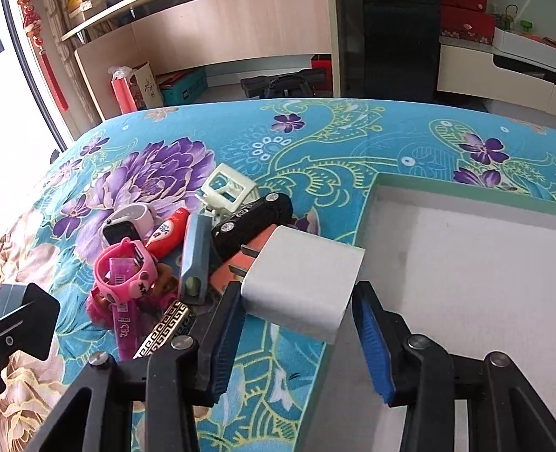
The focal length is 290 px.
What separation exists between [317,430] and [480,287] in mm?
150

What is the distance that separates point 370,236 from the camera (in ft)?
0.72

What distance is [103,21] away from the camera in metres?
1.10

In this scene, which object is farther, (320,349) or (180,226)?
(180,226)

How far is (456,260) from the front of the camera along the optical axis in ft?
0.62

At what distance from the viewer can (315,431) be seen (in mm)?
135

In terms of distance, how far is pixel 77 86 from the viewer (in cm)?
111.2

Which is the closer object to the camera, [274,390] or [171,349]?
[171,349]

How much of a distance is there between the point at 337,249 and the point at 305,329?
0.04 meters

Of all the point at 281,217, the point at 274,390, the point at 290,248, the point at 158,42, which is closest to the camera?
the point at 290,248

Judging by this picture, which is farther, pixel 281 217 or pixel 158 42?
pixel 158 42

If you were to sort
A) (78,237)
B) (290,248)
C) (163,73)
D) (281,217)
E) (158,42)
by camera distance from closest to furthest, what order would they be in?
(290,248) < (281,217) < (78,237) < (158,42) < (163,73)

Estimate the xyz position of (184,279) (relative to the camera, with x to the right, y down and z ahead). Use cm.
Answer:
(-6.4, 3.6, 18.6)

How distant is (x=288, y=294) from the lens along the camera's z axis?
0.11 meters

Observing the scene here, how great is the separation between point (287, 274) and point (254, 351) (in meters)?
0.09

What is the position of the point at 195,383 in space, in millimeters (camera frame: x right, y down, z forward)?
(-23, 42, 67)

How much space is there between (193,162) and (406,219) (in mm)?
250

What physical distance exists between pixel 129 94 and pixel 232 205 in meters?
1.32

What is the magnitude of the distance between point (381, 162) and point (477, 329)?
189mm

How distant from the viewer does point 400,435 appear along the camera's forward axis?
121 mm

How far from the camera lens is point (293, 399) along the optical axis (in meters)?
0.15

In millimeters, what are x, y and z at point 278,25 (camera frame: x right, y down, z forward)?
(-15, -966, 1136)

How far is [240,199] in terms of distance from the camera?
243 mm
